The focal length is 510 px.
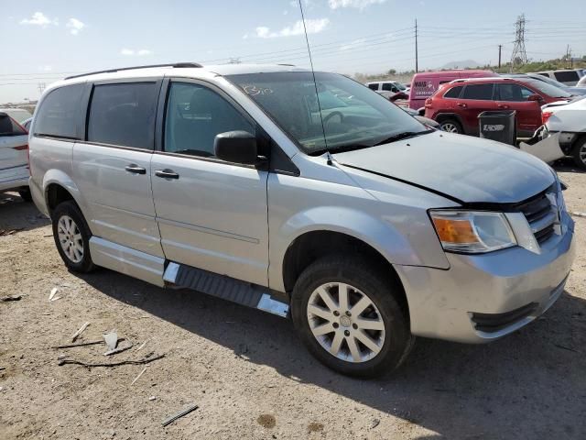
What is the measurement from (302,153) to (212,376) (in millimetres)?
1503

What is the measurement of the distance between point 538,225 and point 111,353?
2.88 metres

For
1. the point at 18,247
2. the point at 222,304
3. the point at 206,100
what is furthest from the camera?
the point at 18,247

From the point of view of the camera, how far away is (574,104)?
8.94 metres

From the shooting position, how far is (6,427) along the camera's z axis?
289cm

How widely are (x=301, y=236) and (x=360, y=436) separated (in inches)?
44.5

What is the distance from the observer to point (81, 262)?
4930 millimetres

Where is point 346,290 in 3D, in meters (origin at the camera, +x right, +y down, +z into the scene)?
(0.31, 0.40, 2.93)

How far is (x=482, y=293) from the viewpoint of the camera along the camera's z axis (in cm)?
252

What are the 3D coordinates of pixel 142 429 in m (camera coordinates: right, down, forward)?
(-0.82, 1.14, 2.79)

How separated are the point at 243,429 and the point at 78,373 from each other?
1.33 m

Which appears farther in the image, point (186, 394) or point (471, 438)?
point (186, 394)

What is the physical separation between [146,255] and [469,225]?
2.57 m

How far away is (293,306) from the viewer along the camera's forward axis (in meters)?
3.20

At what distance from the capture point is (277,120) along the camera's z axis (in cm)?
323

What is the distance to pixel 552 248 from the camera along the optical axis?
2779 mm

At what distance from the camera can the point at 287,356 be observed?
341 cm

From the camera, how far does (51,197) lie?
16.6 feet

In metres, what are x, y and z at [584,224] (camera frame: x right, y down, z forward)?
(3.15, 0.04, 5.53)

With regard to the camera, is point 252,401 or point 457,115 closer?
point 252,401

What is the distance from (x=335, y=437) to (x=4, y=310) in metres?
3.31

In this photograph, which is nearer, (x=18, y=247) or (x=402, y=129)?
(x=402, y=129)

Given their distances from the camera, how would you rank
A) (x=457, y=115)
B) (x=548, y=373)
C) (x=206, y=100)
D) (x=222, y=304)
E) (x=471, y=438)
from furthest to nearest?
(x=457, y=115)
(x=222, y=304)
(x=206, y=100)
(x=548, y=373)
(x=471, y=438)
